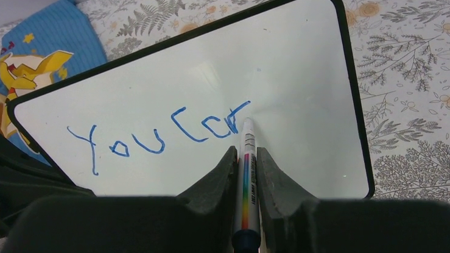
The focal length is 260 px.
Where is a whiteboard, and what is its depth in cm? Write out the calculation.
Pixel: (133, 124)
Edge pixels: (36, 142), (357, 88)
Apparent size = √((357 − 36)² + (142 − 88)²) = 326 px
Actual size ≈ 29.7 cm
Depth = focal length × actual size ÷ apparent size = 260 × 29.7 ÷ 326 = 23.7 cm
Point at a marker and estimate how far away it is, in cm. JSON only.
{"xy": [246, 239], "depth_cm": 8.3}
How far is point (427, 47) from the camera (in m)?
0.341
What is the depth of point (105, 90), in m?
0.219
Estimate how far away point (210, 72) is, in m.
0.205
